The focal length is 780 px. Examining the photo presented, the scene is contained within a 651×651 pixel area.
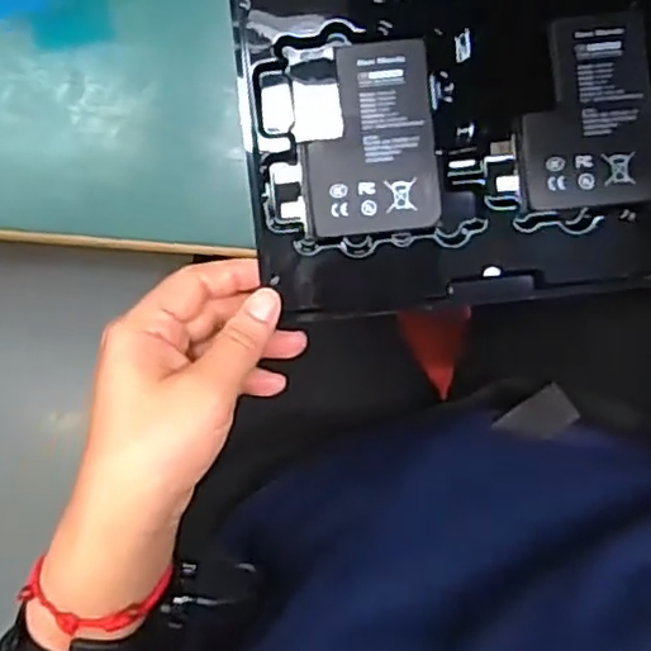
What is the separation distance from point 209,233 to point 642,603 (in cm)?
23.0

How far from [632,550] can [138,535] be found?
19.4 cm

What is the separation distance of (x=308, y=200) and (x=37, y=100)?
0.459 feet

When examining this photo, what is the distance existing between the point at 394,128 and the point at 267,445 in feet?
0.84

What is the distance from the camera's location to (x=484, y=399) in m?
0.51

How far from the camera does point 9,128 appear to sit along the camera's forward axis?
14.25 inches

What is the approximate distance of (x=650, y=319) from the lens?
1.749 feet

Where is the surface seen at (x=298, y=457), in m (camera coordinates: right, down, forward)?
(-0.018, 0.081, 0.530)

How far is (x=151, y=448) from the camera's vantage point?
32.1 centimetres

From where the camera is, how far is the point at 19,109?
36.1 centimetres

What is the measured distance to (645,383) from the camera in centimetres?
53.6

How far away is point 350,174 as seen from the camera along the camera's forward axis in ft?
1.18

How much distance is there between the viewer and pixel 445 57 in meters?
0.34

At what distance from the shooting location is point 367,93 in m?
0.35

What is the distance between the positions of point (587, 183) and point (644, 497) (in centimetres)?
14.6

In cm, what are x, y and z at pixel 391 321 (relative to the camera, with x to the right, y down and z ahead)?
(5.1, -0.9, 60.0)

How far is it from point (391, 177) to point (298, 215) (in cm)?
4.8

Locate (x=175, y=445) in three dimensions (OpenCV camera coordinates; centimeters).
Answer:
(-6.0, 4.5, 32.3)
